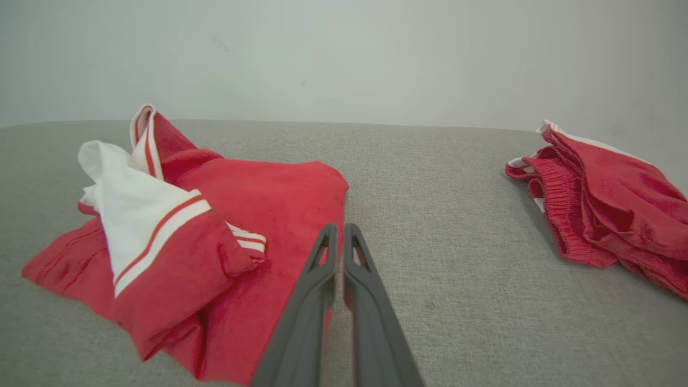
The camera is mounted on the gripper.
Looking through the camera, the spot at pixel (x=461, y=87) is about 55.0 cm away.
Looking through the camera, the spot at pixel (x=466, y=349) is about 16.3 cm away.
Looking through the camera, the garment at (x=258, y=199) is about 18.8 cm away.
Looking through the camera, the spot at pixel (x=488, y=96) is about 55.8 cm away.
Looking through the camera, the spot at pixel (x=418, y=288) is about 18.9 cm away.
